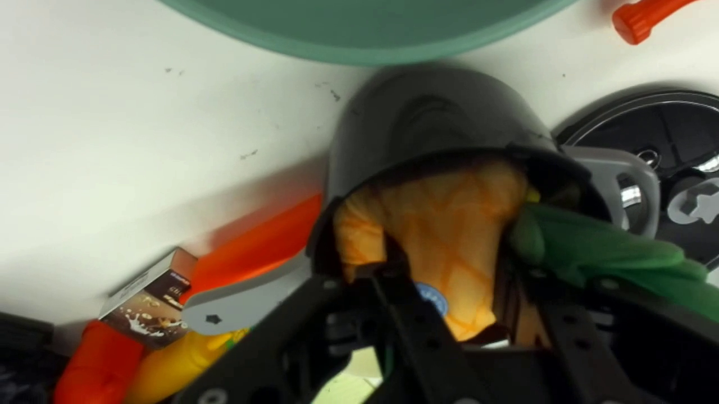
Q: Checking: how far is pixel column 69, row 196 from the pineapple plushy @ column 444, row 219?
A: Approx. 0.211 m
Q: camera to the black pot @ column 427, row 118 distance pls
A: Approx. 0.152 m
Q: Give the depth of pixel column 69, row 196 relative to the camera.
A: Approx. 0.231 m
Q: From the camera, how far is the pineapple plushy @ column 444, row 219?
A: Approx. 0.144 m
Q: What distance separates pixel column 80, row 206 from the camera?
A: Approx. 0.236 m
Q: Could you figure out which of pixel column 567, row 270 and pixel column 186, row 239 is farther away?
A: Pixel column 186, row 239
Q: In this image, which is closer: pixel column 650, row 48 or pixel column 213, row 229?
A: Pixel column 650, row 48
